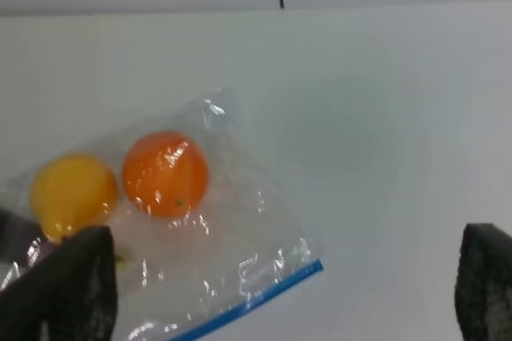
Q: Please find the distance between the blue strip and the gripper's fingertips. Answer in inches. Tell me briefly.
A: Distance from the fingertips to the blue strip: 13.5 in.
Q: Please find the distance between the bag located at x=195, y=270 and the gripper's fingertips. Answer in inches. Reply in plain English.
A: Distance from the fingertips to the bag located at x=195, y=270: 14.3 in.
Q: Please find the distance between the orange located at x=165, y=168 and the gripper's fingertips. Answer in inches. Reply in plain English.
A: Distance from the fingertips to the orange located at x=165, y=168: 14.6 in.
